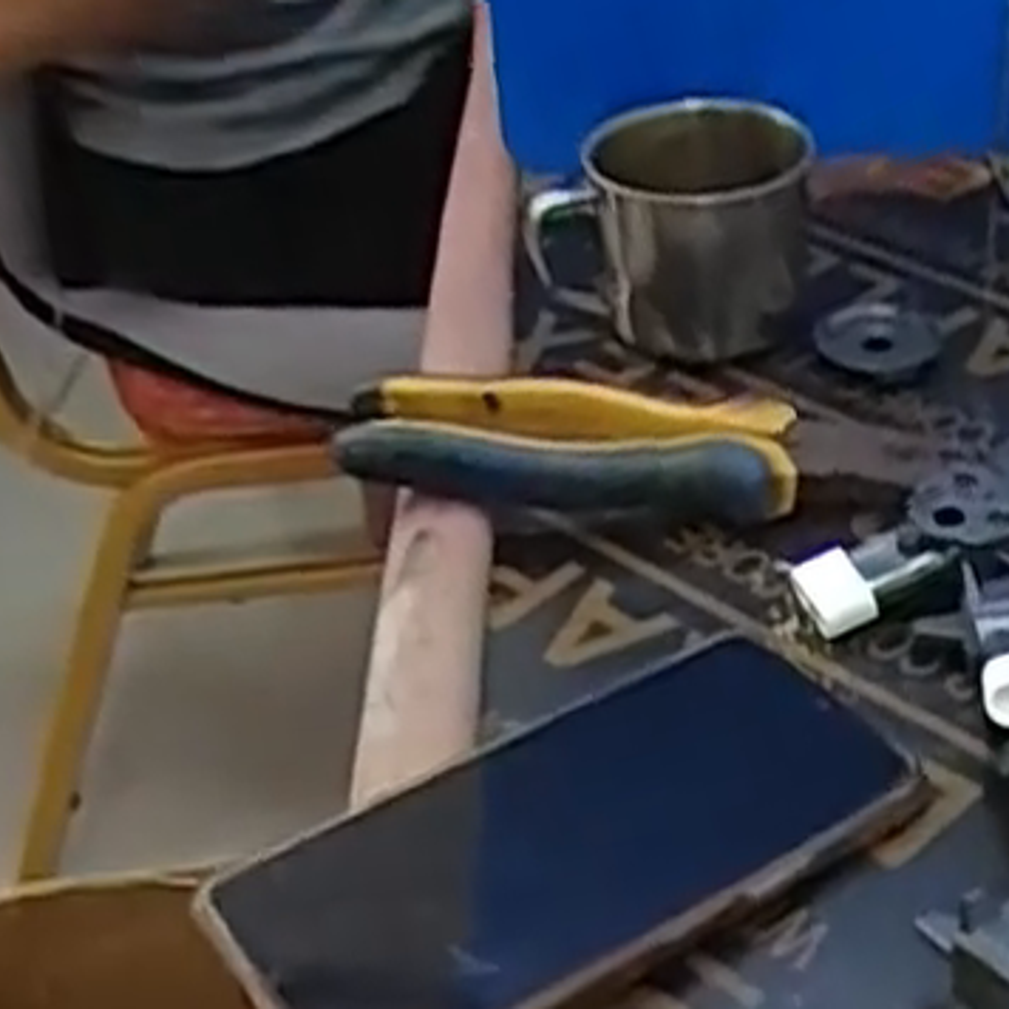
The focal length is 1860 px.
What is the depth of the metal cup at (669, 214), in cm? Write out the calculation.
Edge pixels: (524, 230), (807, 230)
True span ≈ 9.7 cm
Apparent span = 807 - 524 = 283 px
Depth = focal length · true span / apparent span = 1860 · 9.7 / 283 = 63.8 cm
